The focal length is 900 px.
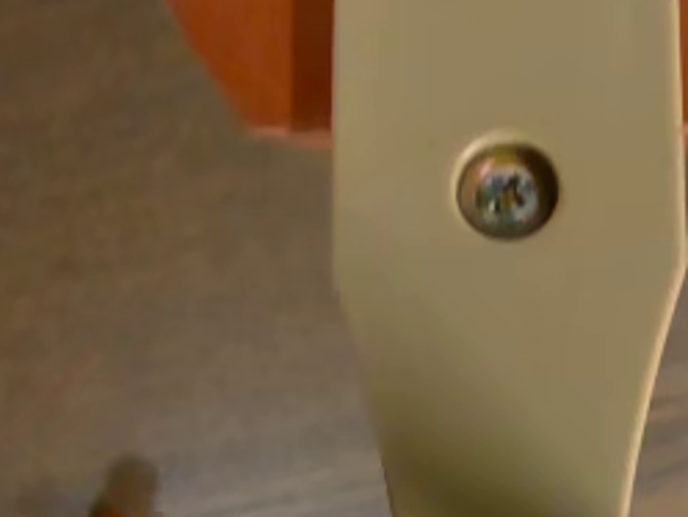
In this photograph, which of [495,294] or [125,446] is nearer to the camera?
[495,294]

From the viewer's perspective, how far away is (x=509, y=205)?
7.4 centimetres

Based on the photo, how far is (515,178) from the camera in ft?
0.24

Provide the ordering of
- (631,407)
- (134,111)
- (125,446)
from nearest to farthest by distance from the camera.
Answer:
(631,407), (134,111), (125,446)

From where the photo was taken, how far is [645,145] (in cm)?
7.1

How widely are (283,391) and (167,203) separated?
0.205ft

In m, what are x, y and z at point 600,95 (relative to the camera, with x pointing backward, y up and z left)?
(-0.071, 0.013, -0.021)

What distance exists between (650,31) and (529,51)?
10 mm

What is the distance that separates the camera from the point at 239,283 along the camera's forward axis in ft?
0.87

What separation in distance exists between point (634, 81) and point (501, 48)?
1.1 centimetres

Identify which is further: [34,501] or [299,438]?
[34,501]

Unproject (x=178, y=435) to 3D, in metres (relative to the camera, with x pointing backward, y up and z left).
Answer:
(-0.278, -0.052, 0.047)

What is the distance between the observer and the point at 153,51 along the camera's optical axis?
25.5cm

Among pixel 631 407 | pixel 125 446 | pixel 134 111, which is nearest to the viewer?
pixel 631 407

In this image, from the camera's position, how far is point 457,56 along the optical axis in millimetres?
74

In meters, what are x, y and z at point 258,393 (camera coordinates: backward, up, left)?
(-0.271, -0.039, 0.023)

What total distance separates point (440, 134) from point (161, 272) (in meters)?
0.20

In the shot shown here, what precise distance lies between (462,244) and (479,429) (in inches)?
0.61

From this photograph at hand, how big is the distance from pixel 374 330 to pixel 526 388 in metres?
0.01

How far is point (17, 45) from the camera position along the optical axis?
0.26 meters

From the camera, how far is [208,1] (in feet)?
0.28

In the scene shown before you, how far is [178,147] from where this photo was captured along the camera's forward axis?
0.851ft

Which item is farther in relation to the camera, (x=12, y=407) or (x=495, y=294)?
(x=12, y=407)
